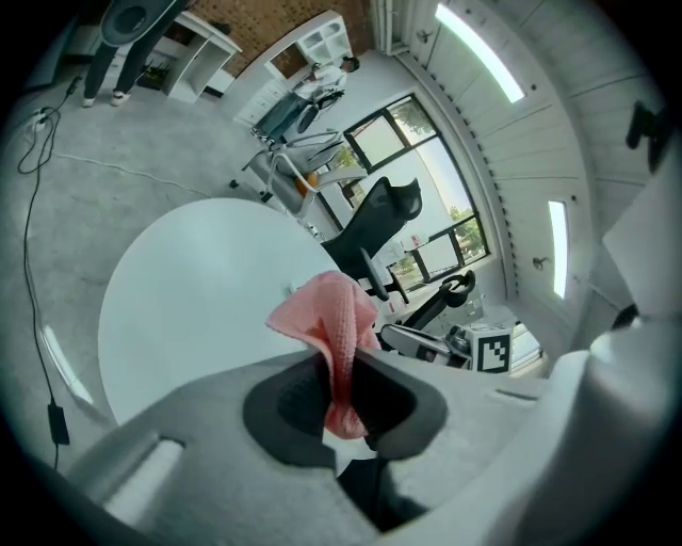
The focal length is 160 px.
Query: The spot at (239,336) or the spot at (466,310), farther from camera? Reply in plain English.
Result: For the spot at (239,336) versus the spot at (466,310), the deeper object is the spot at (466,310).
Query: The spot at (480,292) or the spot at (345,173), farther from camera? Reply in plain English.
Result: For the spot at (480,292) versus the spot at (345,173), the deeper object is the spot at (480,292).
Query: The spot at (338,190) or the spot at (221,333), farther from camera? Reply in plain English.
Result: For the spot at (338,190) versus the spot at (221,333), the deeper object is the spot at (338,190).
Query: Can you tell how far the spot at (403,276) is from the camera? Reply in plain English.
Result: The range from the camera to the spot at (403,276) is 3.49 metres.
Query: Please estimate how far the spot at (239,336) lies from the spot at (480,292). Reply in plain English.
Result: The distance separating the spot at (239,336) and the spot at (480,292) is roughly 3.76 metres.
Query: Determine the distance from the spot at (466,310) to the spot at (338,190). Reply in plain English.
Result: Measured in 3D, the distance from the spot at (466,310) to the spot at (338,190) is 3.50 metres.
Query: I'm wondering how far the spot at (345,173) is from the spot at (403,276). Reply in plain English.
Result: In the real scene, the spot at (403,276) and the spot at (345,173) are separated by 2.99 metres, point to point.
